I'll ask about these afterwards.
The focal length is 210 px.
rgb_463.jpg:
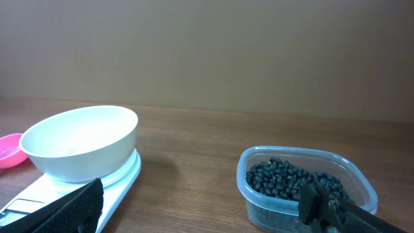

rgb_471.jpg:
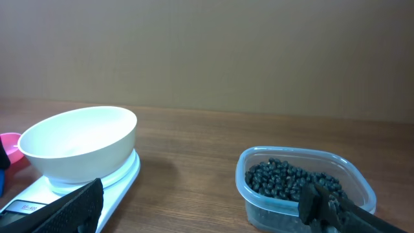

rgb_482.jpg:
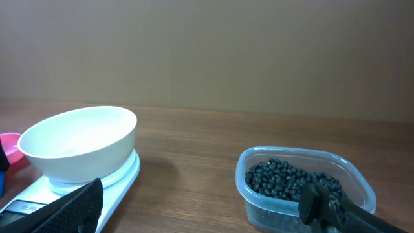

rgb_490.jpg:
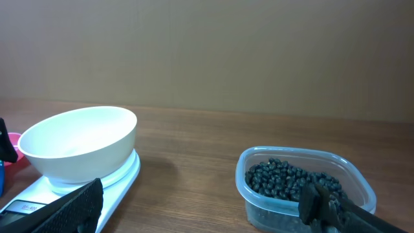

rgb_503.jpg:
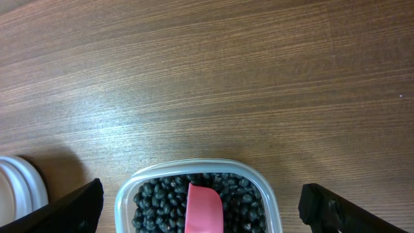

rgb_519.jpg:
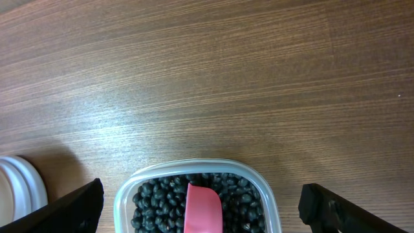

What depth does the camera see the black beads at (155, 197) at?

~8.4 in

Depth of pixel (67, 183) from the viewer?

~12.6 in

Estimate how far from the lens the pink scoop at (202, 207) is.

~7.5 in

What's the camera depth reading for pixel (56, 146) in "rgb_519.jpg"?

~12.9 in

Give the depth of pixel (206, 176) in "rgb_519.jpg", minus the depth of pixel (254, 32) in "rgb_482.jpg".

-12.4 in

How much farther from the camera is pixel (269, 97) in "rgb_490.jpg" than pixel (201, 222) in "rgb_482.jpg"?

12.2 in

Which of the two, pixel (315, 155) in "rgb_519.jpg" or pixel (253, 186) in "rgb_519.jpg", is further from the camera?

Pixel (315, 155) in "rgb_519.jpg"

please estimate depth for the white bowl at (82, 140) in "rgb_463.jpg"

~15.5 in

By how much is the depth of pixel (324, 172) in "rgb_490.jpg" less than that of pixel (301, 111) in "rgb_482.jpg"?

11.3 in

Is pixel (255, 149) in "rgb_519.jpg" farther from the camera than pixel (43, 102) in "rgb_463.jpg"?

No

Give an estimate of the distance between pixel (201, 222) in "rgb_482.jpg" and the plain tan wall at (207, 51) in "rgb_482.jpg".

~17.1 in

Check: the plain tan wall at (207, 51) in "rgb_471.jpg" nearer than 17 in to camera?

No

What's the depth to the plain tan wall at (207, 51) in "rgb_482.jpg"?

~22.7 in

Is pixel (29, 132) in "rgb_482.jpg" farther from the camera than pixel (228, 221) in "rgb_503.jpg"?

Yes

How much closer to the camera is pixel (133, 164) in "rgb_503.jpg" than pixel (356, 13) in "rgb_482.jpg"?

7.4 in

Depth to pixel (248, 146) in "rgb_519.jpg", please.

~10.0 in

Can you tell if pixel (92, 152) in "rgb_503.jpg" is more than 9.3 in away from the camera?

Yes

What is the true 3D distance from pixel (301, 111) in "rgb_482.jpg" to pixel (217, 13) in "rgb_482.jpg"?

~13.9 in

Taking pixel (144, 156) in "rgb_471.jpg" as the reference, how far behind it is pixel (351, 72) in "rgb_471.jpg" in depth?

~3.9 in

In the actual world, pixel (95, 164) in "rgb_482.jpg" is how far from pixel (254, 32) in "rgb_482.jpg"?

~18.4 in

